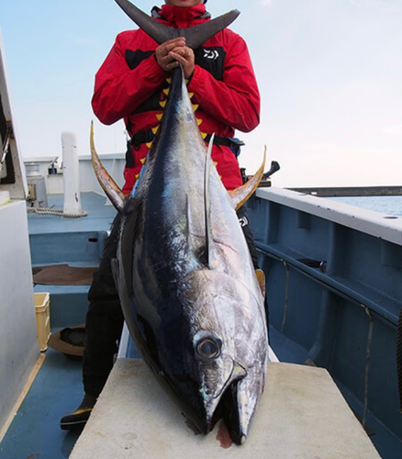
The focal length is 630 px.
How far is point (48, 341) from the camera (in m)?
3.155
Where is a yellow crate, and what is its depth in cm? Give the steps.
Location: (43, 319)
Opposite edges: (42, 293), (43, 350)
Apparent size = sqrt((43 - 42)^2 + (350 - 293)^2) = 57 px
True size ≈ 28.8 cm
Depth = focal length * true size / apparent size = 630 * 28.8 / 57 = 318.3 cm
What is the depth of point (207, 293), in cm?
177.5
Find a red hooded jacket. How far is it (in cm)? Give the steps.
Location: (207, 85)
Opposite edges: (95, 76), (259, 102)
Apparent size = sqrt((259 - 95)^2 + (102 - 76)^2) = 166 px
True size ≈ 65.3 cm
Depth = focal length * true size / apparent size = 630 * 65.3 / 166 = 247.8 cm
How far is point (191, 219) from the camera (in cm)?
192.4
